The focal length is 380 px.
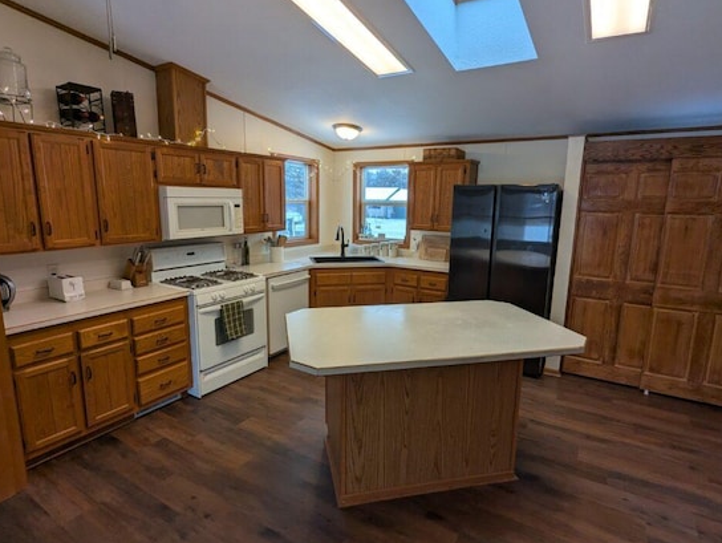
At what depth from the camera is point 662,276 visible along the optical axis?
323cm

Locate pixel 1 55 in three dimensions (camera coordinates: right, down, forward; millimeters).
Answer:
(-2196, -1323, 2345)

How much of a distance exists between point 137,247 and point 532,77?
3429 millimetres

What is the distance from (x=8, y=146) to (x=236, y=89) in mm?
1895

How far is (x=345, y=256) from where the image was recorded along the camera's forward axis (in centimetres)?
486

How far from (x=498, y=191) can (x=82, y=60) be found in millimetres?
3555

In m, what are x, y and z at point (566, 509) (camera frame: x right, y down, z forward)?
(1.12, 1.30, 2.07)

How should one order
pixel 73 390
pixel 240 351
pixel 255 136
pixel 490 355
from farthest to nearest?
pixel 255 136 > pixel 240 351 > pixel 73 390 > pixel 490 355

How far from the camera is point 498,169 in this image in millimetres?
4311

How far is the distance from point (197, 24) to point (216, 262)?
2022 millimetres

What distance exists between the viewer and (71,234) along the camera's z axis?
8.42ft

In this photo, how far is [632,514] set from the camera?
2.04m

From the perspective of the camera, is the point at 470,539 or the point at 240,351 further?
the point at 240,351

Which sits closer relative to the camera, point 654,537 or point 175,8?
point 654,537

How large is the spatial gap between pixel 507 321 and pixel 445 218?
2.22 metres

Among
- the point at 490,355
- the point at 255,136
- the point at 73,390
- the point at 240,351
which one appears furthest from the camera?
the point at 255,136

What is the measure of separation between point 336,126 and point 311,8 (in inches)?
61.8

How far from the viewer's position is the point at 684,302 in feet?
10.5

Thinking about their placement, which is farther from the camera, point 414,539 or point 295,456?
point 295,456

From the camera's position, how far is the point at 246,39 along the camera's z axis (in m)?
2.73

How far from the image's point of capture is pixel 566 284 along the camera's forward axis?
11.8 feet

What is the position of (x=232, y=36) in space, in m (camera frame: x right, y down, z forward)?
(-0.91, -1.67, 2.72)

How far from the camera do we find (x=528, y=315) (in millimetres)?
2493
